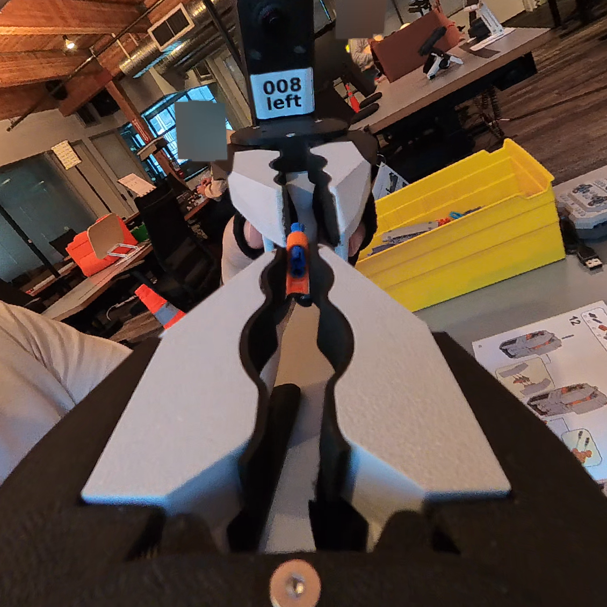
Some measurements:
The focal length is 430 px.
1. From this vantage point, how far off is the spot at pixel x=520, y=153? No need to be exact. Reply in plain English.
It's about 56 centimetres away.
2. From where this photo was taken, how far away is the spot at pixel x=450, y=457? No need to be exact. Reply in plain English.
Looks like 7 centimetres.
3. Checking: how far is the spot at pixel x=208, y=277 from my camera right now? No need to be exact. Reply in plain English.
286 centimetres, roughly.
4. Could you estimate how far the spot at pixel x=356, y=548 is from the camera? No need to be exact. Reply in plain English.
About 34 centimetres.
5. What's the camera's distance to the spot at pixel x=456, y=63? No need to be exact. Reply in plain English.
Roughly 176 centimetres.
